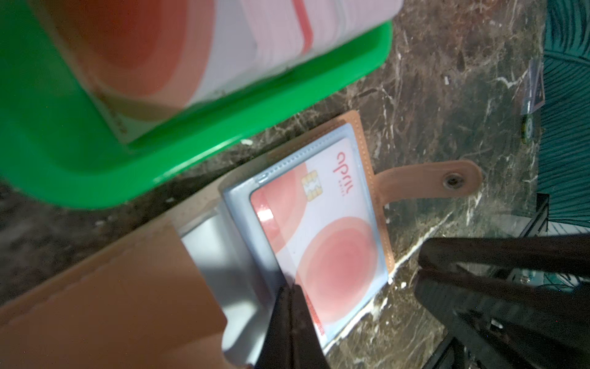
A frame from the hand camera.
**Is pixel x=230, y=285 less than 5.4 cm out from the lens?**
no

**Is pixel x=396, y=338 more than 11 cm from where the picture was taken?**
yes

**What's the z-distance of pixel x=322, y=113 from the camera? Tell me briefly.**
Seen from the camera, pixel x=322, y=113 lies at a depth of 10.6 cm.

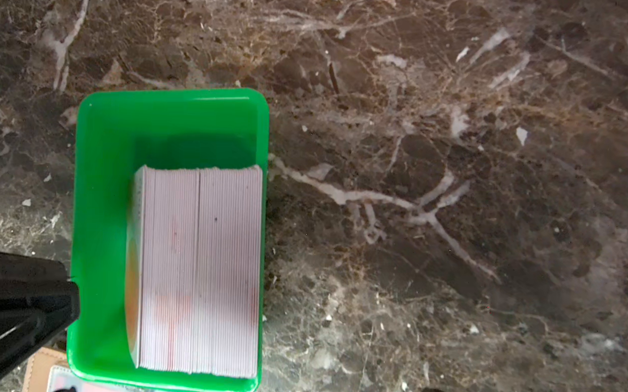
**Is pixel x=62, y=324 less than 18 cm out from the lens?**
yes

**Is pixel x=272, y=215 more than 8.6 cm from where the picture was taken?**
yes

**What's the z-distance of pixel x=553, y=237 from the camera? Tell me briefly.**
Seen from the camera, pixel x=553, y=237 lies at a depth of 20.2 cm.

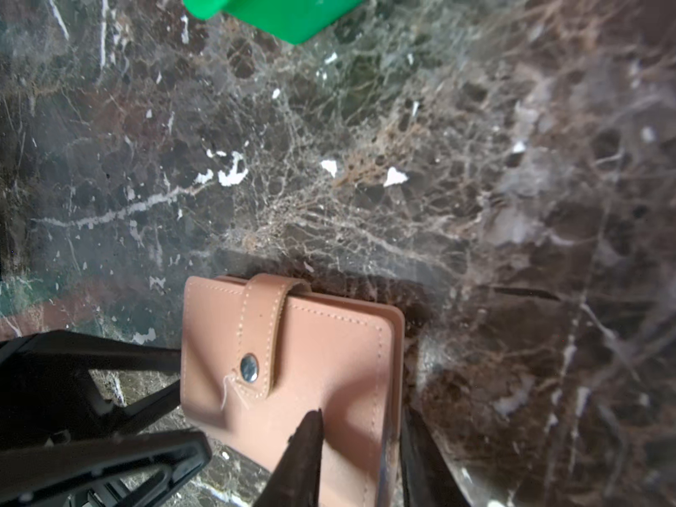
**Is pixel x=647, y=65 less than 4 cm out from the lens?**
no

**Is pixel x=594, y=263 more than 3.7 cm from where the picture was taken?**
yes

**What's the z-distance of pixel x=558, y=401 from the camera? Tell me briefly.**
Seen from the camera, pixel x=558, y=401 lies at a depth of 8.0 cm.

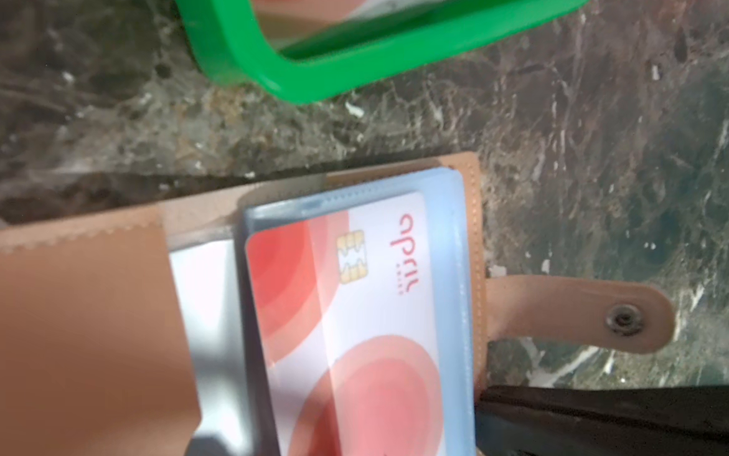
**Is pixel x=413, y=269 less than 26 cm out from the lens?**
yes

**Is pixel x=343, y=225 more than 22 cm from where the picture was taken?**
no

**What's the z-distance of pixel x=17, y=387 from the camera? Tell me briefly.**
Seen from the camera, pixel x=17, y=387 lies at a depth of 6.9 cm.

